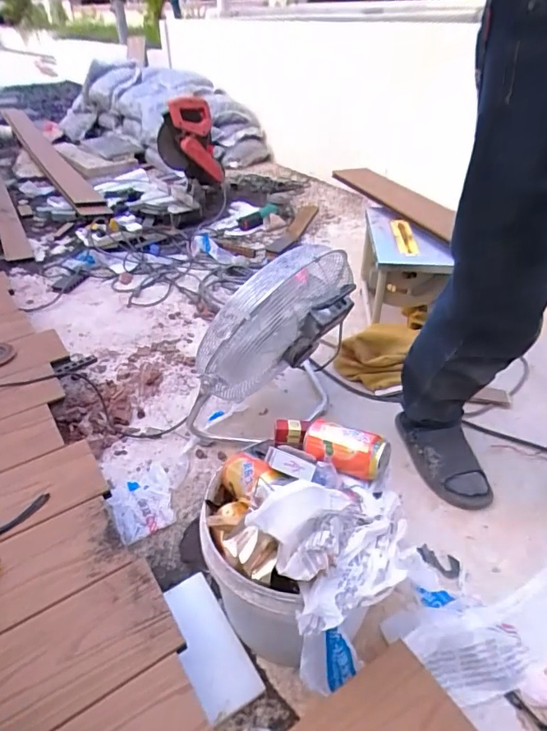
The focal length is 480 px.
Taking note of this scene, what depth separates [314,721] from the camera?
0.524 m

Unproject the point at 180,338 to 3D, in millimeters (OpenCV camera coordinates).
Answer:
(-259, -76, 1322)

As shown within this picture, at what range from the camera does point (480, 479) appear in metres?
0.906

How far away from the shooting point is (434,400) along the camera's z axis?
882mm

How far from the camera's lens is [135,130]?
2556 mm

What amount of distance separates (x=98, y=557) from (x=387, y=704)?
1.371ft

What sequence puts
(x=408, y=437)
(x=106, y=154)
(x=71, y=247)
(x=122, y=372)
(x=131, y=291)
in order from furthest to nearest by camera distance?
(x=106, y=154) > (x=71, y=247) > (x=131, y=291) > (x=122, y=372) > (x=408, y=437)

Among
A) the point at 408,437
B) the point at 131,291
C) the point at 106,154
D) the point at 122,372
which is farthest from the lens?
the point at 106,154

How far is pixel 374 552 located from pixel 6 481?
2.024ft

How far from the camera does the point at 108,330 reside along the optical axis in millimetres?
1346

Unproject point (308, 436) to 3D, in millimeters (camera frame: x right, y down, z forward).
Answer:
(52, 105, 708)

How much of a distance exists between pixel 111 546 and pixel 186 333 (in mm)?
739

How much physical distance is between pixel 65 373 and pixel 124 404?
0.223 m

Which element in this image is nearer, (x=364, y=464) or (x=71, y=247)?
(x=364, y=464)

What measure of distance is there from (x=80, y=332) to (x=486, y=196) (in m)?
1.122

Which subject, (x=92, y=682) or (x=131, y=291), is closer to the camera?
(x=92, y=682)

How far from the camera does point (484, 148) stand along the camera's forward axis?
54.7 centimetres

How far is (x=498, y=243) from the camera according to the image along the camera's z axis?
58.7cm

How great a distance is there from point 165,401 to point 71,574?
50.8 cm

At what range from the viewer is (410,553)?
594 mm

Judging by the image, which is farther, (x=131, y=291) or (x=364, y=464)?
(x=131, y=291)

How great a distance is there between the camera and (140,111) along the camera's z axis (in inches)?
95.73

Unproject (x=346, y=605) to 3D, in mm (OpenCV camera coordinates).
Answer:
(77, 254, 506)
